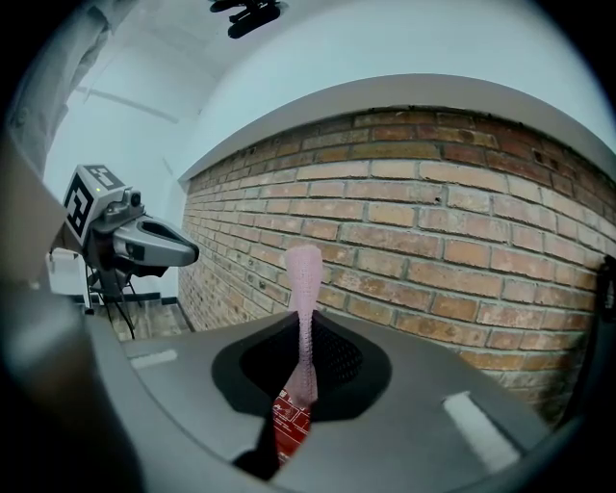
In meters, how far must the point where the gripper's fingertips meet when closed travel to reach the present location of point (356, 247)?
0.28

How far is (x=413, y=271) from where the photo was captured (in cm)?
27.8

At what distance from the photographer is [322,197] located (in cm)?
41.7

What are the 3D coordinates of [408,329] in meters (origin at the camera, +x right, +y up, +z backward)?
(0.232, -0.206, -0.265)

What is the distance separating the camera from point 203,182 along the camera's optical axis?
40.31 inches

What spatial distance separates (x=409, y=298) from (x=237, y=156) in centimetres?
100.7

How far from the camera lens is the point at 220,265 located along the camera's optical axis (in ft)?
2.32

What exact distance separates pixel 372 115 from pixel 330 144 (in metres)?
0.16

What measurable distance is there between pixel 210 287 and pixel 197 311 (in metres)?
0.40

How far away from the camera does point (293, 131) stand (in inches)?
19.87

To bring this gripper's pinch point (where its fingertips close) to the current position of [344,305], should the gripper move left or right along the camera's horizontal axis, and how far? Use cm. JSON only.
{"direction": "right", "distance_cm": 10.1}

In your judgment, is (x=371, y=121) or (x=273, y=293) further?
(x=273, y=293)

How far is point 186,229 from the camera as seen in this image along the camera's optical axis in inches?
46.79

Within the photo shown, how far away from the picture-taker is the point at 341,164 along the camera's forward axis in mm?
389

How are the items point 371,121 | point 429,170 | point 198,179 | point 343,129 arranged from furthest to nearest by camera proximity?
point 198,179 → point 343,129 → point 371,121 → point 429,170

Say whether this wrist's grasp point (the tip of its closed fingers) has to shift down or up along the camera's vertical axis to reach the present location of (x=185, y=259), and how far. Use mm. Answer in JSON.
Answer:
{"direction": "up", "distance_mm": 29}

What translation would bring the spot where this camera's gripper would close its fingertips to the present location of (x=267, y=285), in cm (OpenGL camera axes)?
(-14.3, -11.1, -40.0)

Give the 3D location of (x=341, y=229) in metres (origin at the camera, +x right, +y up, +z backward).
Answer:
(0.088, 0.030, -0.380)

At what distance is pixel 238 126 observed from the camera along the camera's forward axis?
0.48 m

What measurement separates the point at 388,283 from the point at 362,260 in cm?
8.2

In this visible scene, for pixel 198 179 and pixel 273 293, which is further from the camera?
pixel 198 179

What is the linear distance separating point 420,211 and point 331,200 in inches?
8.95

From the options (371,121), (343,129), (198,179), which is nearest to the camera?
(371,121)

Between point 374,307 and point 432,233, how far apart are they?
0.22 metres

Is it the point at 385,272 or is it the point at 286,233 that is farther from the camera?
the point at 286,233

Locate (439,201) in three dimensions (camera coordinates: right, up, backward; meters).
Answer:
(0.295, 0.088, -0.254)

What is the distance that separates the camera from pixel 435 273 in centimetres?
25.1
